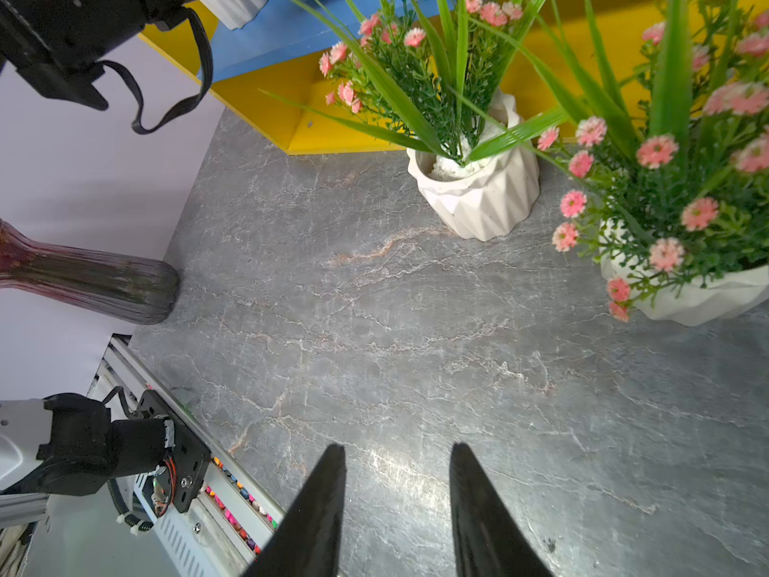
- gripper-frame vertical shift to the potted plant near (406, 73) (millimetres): up by 102
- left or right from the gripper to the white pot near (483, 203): right
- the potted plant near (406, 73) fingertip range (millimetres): 166
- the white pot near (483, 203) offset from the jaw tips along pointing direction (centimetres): 17
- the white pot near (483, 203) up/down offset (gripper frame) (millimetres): up by 30
